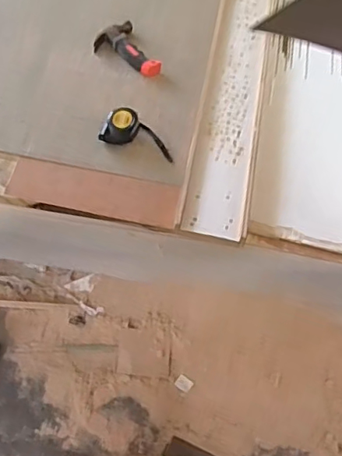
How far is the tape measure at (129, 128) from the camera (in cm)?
95.0
